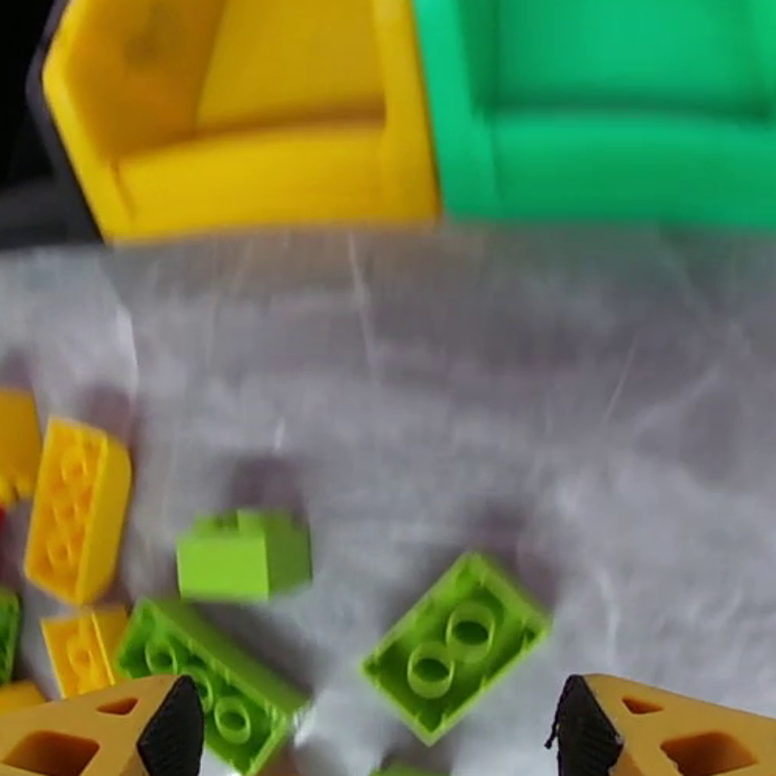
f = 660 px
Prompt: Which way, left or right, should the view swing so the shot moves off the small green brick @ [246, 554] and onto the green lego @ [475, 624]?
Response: Right.

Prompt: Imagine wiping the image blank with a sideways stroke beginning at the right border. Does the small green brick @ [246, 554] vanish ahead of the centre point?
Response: No.

